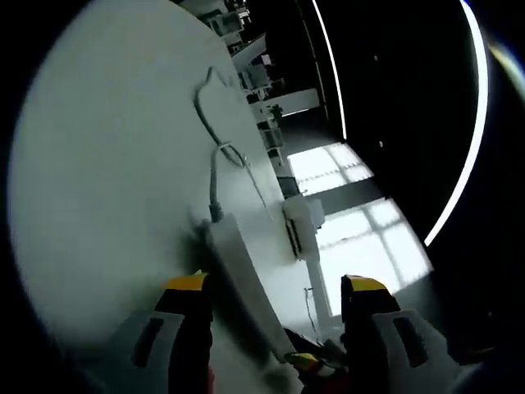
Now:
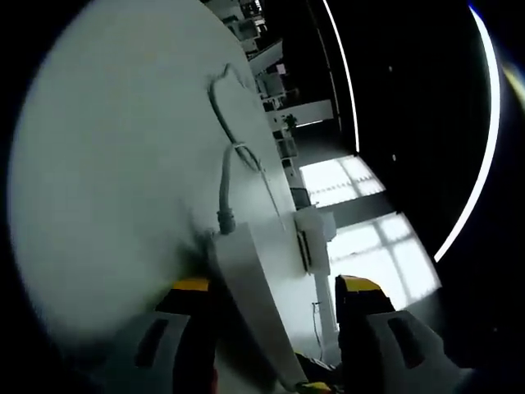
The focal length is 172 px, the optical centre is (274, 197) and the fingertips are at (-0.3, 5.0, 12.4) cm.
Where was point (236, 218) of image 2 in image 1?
[224, 210]
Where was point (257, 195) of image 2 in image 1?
[243, 188]
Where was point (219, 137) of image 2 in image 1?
[205, 139]
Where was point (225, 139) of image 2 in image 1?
[210, 141]
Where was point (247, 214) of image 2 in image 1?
[233, 206]
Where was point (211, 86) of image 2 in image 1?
[196, 96]
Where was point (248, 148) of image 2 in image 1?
[232, 147]
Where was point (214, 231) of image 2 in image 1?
[208, 221]
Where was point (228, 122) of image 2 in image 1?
[213, 126]
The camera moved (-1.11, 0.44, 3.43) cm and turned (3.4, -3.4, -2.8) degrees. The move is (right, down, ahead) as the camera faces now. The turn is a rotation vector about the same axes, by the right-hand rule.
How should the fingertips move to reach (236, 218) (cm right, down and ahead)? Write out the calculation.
Match in image 1: (224, 210)
Lens distortion: small
With the camera's turn undone = (224, 210) rotated by (-3.4, 3.4, 2.8) degrees = (234, 218)
Disparity in x = 234 − 236 = -2 px, too small to triangulate
Estimated depth ≈ 19.9 cm
Right of the camera = (x − centre x) × depth / focal length = (236 − 274) × 19.9 / 172 = -4.4 cm
Down from the camera = (y − centre y) × depth / focal length = (218 − 197) × 19.9 / 172 = 2.4 cm
From the fingertips = (right, down, depth) − fingertips = (-4.4, 2.4, 19.9) − (-0.3, 5.0, 12.4) = (-4.1, -2.6, 7.5) cm
Between the fingers? no
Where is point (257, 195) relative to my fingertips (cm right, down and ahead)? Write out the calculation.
Match in image 1: (243, 188)
Lens distortion: small
With the camera's turn undone = (243, 188) rotated by (-3.4, 3.4, 2.8) degrees = (254, 197)
Disparity in x = 254 − 257 = -3 px, too small to triangulate
Estimated depth ≈ 32.0 cm
Right of the camera ≈ -3.0 cm
Down from the camera ≈ -0.3 cm
From the fingertips = (right, down, depth) − fingertips = (-3.0, -0.3, 32.0) − (-0.3, 5.0, 12.4) = (-2.7, -5.3, 19.6) cm
Between the fingers? no
